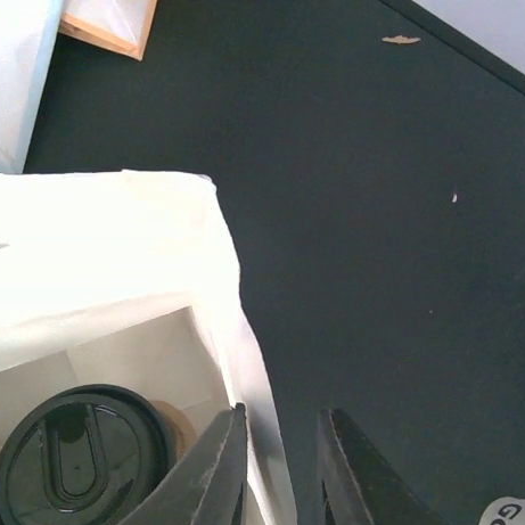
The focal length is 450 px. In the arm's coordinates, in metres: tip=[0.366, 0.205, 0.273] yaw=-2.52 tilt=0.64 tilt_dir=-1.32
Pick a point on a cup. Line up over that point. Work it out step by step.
Cup: at (514, 523)
Spot straight below the gripper: (192, 363)
Offset right in the picture ≈ 0.257 m
Offset up in the picture ≈ -0.129 m
Picture right, in the arm's axes = (cos(yaw), sin(yaw)) = (cos(-2.52), sin(-2.52)) = (-0.813, -0.582)
Picture up, in the arm's axes = (-sin(yaw), cos(yaw)) = (0.582, -0.813)
Move = offset right × picture right + offset up × picture up = 0.257 × (-0.813, -0.582) + (-0.129) × (0.582, -0.813) = (-0.284, -0.045) m
Goal = tip + move = (0.366, 0.205) + (-0.284, -0.045) = (0.082, 0.160) m
Length of the move = √((-0.284)² + (-0.045)²) = 0.288 m
Lined up before the move (within 0.02 m)? 0.288 ≥ 0.02, so no
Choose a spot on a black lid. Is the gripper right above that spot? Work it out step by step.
Black lid: at (81, 461)
Spot straight below the gripper: (192, 363)
Offset right in the picture ≈ -0.061 m
Offset up in the picture ≈ -0.040 m
Picture right, in the arm's axes = (cos(yaw), sin(yaw)) = (cos(-2.52), sin(-2.52)) = (-0.813, -0.582)
Picture up, in the arm's axes = (-sin(yaw), cos(yaw)) = (0.582, -0.813)
Move = offset right × picture right + offset up × picture up = -0.061 × (-0.813, -0.582) + (-0.040) × (0.582, -0.813) = (0.026, 0.068) m
Goal = tip + move = (0.366, 0.205) + (0.026, 0.068) = (0.392, 0.273) m
Length of the move = √(0.026² + 0.068²) = 0.073 m
Lined up (within 0.02 m)? 0.073 ≥ 0.02, so no
